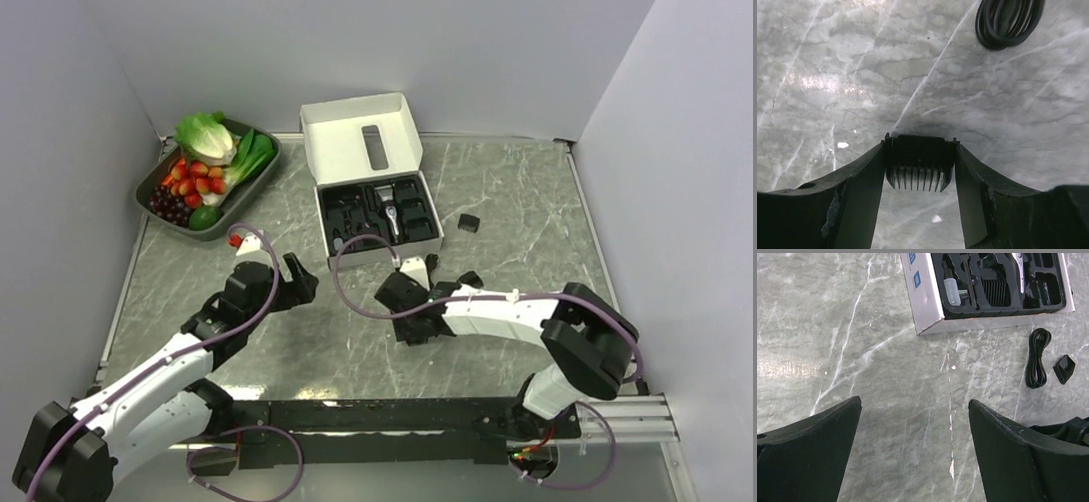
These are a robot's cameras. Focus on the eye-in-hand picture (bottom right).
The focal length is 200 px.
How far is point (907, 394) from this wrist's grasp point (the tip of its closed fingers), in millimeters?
105

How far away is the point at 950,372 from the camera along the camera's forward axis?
28.5 centimetres

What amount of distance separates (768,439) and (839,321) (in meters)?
0.18

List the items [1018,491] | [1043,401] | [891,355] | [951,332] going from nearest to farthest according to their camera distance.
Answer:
[1018,491] < [891,355] < [951,332] < [1043,401]

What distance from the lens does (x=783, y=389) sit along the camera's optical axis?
19.6cm

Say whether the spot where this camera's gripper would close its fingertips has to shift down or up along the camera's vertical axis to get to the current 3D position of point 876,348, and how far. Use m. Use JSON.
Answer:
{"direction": "up", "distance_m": 0.054}

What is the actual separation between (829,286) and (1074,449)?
0.25 meters

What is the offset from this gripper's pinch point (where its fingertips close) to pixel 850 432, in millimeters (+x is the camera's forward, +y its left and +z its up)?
(-20, 40, -17)

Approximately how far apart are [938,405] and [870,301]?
0.16 metres

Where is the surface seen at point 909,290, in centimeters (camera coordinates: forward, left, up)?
(26.0, 1.6, 11.4)

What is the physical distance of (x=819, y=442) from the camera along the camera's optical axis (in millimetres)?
90

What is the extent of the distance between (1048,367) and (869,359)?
34.1 cm

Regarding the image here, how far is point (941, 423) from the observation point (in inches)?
10.68

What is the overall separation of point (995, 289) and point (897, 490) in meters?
0.28

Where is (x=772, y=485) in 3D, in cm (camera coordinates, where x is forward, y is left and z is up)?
(6.5, 4.9, -3.5)

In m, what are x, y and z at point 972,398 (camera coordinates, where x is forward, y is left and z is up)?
(0.298, -0.073, -0.028)

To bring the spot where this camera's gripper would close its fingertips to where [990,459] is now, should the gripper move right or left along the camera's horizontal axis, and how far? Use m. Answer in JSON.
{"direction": "right", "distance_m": 0.041}

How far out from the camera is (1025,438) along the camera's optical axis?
0.259 ft

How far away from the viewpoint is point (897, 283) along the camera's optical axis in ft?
0.86

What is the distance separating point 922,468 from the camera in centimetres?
25.3

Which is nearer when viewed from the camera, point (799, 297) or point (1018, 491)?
point (1018, 491)

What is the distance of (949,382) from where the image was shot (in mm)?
283

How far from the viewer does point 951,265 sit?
237mm

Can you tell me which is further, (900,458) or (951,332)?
(951,332)

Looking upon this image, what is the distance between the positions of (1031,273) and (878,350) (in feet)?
0.85

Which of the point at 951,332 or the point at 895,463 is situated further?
the point at 951,332

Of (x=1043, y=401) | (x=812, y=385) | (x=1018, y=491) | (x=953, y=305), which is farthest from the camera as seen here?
(x=1043, y=401)
